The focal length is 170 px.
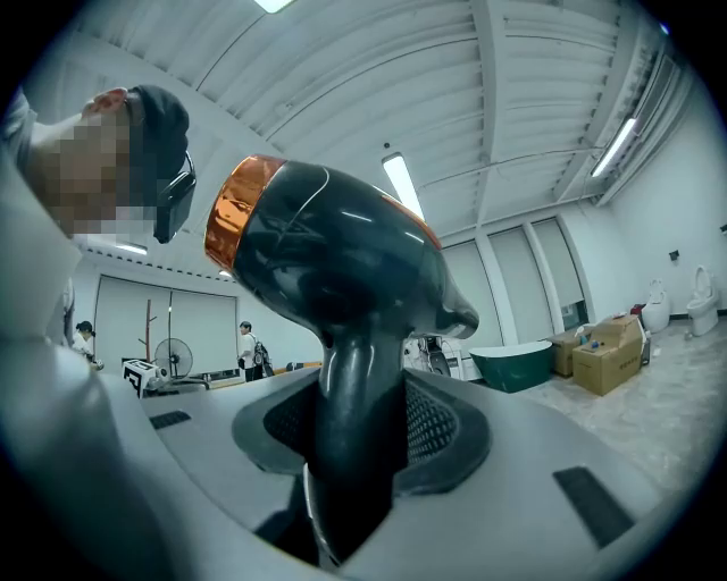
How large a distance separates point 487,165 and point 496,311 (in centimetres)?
239.6

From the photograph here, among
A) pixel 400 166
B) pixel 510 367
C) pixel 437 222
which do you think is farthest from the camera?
pixel 437 222

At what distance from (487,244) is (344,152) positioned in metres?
2.911

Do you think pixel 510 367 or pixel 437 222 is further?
pixel 437 222

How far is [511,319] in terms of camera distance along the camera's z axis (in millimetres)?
2455

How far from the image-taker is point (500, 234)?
274.6cm

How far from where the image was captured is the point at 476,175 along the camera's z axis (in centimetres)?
181.0

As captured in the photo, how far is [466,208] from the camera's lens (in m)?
2.501

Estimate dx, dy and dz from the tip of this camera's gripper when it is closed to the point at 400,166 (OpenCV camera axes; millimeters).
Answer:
(324, -1122, 1199)

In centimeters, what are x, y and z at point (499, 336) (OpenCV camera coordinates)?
(244.2, 87.8, 258.2)

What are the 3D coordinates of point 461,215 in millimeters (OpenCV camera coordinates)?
(1734, -1301, 2685)

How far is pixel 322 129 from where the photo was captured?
3.863ft

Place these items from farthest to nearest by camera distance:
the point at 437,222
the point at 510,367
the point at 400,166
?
the point at 437,222, the point at 510,367, the point at 400,166

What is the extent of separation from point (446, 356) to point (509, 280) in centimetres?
184.9

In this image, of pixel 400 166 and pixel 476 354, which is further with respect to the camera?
pixel 476 354

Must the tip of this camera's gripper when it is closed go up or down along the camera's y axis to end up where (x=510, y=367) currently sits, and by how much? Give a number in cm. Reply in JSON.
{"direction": "down", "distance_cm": 104.3}

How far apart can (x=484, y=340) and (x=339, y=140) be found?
3.646 m

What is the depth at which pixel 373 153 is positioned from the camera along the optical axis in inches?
58.53

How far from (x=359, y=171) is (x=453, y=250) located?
242.2 cm

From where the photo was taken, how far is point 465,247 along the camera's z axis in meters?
3.071

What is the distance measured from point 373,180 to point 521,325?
11.070 ft

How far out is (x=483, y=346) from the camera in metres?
2.680

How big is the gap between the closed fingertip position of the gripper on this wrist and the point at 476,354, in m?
2.837

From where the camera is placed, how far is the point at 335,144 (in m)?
1.342

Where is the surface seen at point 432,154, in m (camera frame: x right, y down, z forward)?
(0.746, -1.463, 1.534)
